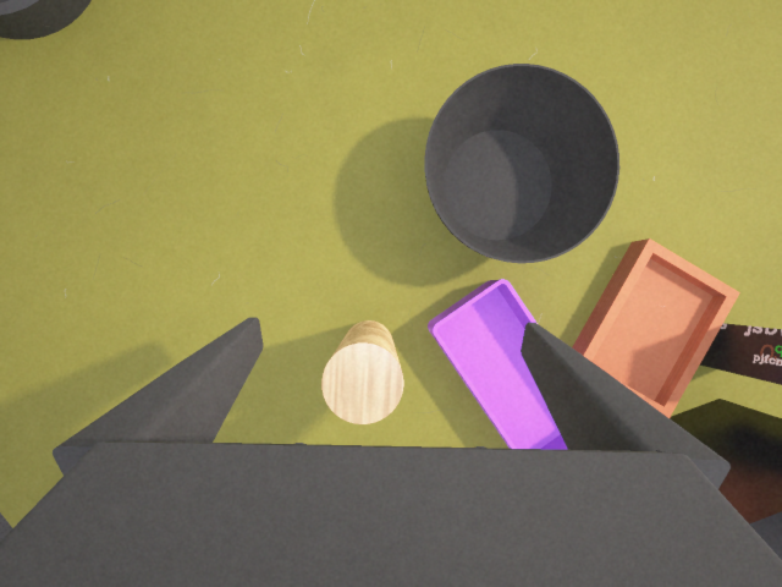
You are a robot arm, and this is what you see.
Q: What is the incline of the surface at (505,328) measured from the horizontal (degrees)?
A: 0
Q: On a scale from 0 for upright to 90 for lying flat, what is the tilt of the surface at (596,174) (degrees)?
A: 19
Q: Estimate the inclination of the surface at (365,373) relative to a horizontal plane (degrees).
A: 0
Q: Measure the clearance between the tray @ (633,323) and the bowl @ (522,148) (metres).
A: 0.047
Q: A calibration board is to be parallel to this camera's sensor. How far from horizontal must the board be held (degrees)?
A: 2
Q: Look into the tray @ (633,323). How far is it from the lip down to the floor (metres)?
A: 0.008
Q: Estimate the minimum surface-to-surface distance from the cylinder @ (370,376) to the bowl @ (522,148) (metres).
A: 0.056
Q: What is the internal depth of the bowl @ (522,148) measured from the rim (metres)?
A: 0.034
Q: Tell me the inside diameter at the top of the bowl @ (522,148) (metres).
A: 0.091
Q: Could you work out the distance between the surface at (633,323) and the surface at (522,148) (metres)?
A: 0.120
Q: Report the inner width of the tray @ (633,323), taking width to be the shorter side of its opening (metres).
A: 0.050
